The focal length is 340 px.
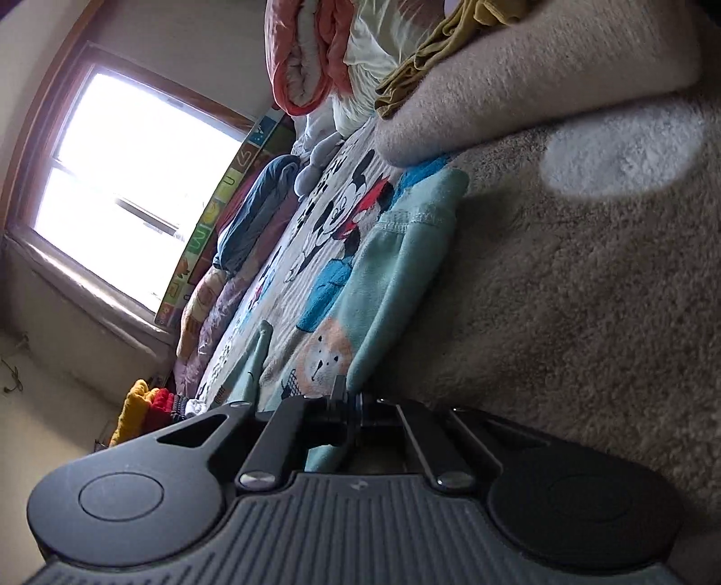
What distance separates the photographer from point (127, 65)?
1234 mm

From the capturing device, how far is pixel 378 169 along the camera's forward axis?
1.236ft

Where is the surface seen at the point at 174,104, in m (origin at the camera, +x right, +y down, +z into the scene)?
(-1.044, -1.149, 1.471)

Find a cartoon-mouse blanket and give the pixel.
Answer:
(333, 216)

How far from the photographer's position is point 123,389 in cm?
195.7

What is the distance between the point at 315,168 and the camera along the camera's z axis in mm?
1022

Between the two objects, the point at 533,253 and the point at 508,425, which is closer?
the point at 508,425

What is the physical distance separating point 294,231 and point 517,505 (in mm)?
779

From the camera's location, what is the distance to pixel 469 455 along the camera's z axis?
0.233 feet

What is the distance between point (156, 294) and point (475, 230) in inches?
84.74

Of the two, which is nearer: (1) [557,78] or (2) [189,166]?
(1) [557,78]

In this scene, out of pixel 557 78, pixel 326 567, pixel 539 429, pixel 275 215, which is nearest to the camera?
pixel 326 567

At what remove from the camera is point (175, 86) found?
136.7 cm

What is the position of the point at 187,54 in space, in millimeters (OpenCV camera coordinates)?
(-942, -1392, 1304)

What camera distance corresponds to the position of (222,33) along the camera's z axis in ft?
4.257

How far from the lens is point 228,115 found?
1.500 metres

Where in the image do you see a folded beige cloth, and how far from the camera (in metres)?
(518, 72), 0.099 metres

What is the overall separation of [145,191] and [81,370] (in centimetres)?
140.5

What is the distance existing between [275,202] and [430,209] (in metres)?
1.261
